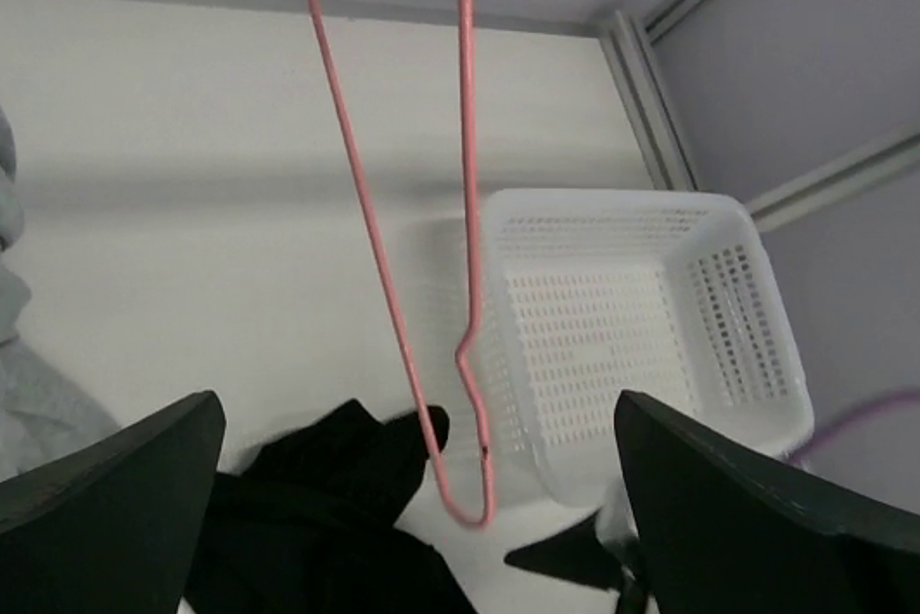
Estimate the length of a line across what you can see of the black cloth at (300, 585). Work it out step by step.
Real span ≈ 18.0 cm
Endpoints: (196, 611), (435, 552)
Span in pixels = √((435 − 196)² + (611 − 552)²) = 246 px
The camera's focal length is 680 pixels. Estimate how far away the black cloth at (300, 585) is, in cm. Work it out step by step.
Distance = focal length × real span ÷ span in pixels = 680 × 18.0 ÷ 246 = 49.8 cm
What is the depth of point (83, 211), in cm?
51.3
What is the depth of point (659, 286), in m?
0.767
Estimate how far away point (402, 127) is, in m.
0.672
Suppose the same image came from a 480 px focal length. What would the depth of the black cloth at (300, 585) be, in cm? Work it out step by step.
Distance = focal length × real span ÷ span in pixels = 480 × 18.0 ÷ 246 = 35.1 cm
